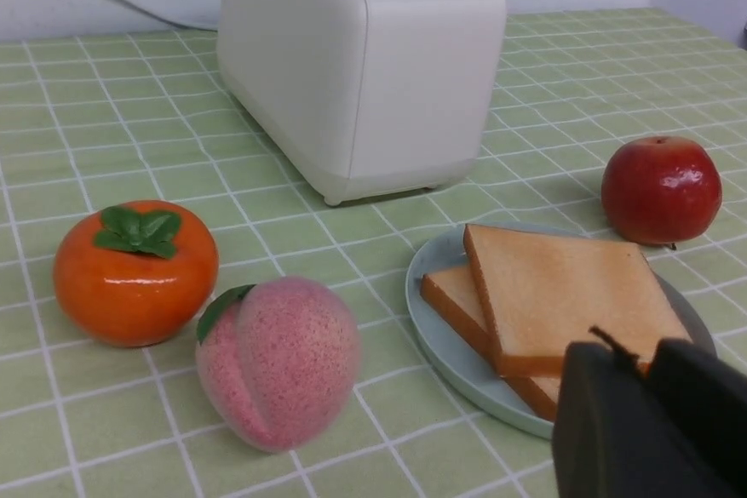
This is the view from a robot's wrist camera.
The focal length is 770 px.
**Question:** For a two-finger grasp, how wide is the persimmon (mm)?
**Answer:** approx. 83 millimeters

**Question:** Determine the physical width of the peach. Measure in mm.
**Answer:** approx. 74 millimeters

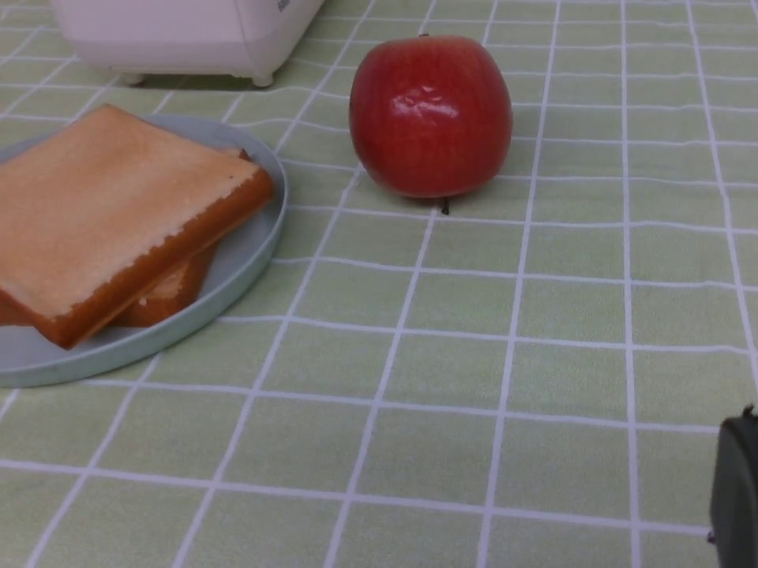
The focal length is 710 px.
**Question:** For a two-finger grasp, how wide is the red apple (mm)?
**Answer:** approx. 76 millimeters

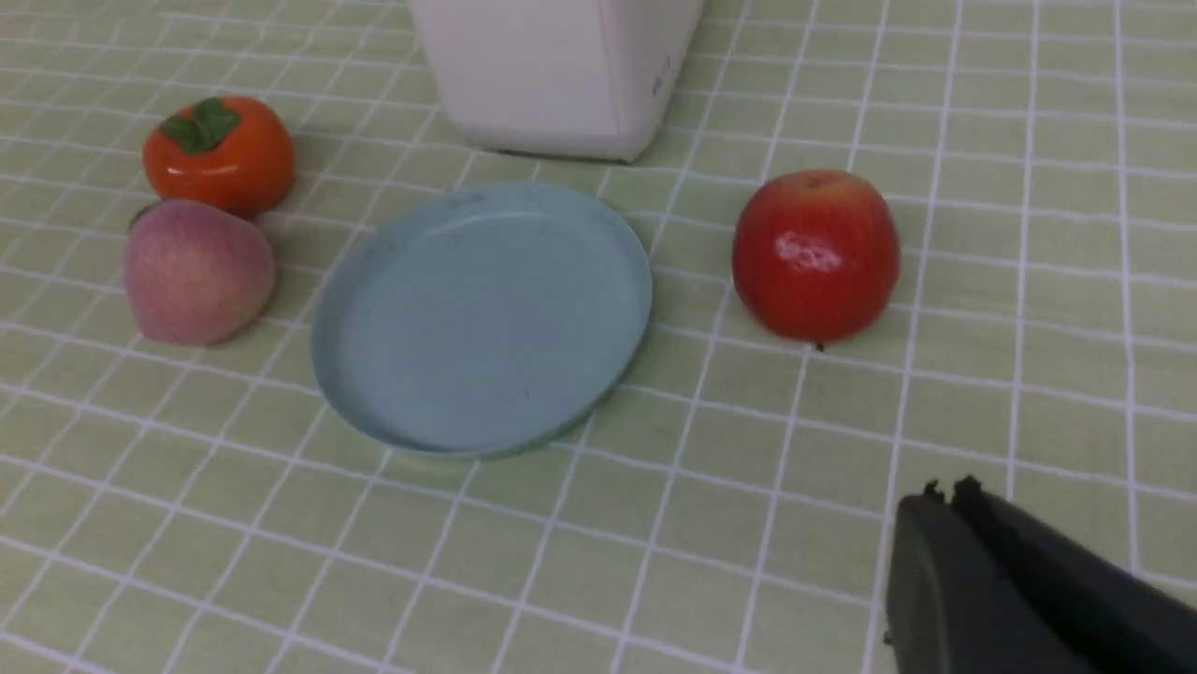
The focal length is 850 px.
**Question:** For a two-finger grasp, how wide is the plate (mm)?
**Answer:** approx. 186 millimeters

